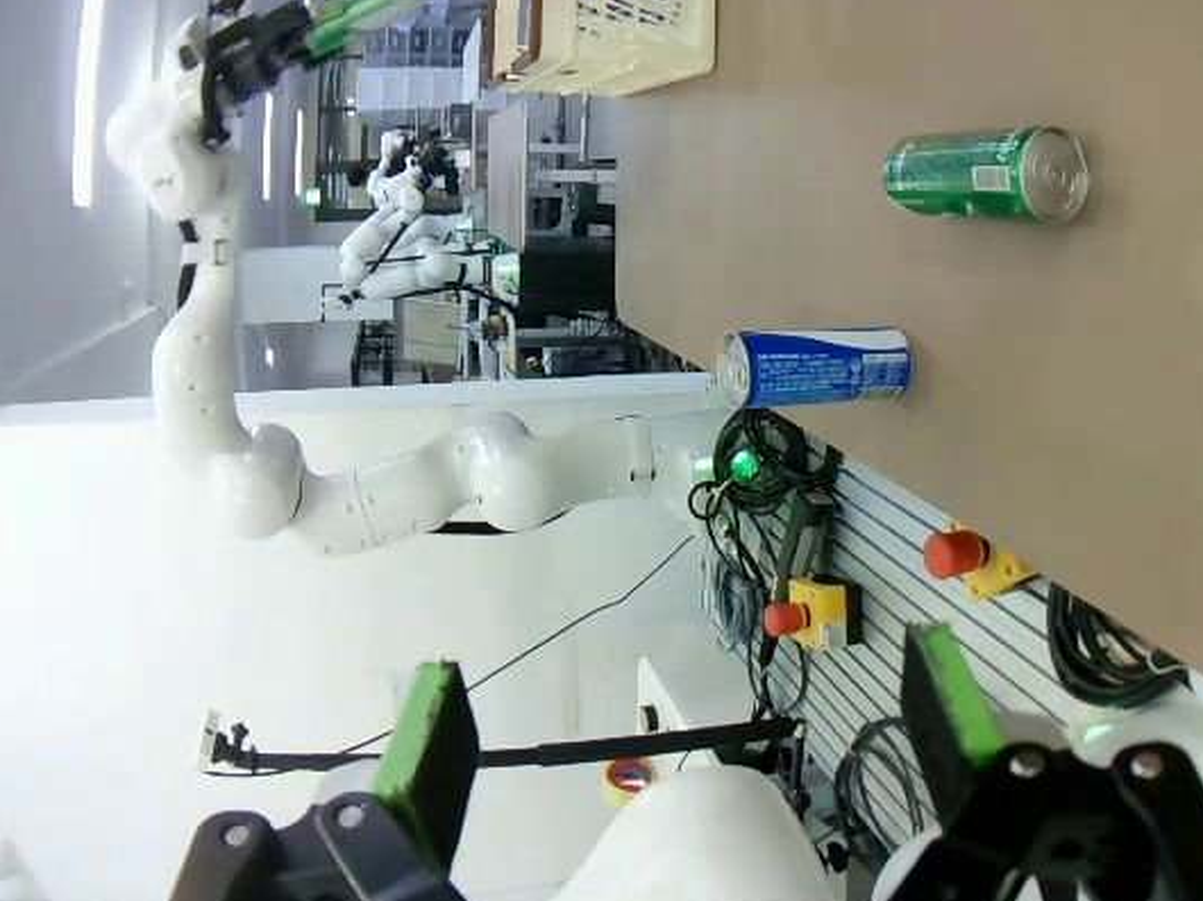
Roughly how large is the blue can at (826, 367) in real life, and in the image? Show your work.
True span ≈ 13.8 cm
Edge pixels: (718, 371), (910, 364)
Span in pixels = √((910 − 718)² + (371 − 364)²) = 192 px
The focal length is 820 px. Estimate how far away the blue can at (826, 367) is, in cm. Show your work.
Distance = focal length × true span ÷ span in pixels = 820 × 13.8 ÷ 192 = 58.9 cm
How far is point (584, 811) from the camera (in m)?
1.929
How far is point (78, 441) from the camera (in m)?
1.556
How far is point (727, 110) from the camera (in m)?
0.840
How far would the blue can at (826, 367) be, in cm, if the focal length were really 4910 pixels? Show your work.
Distance = focal length × true span ÷ span in pixels = 4910 × 13.8 ÷ 192 = 352.9 cm
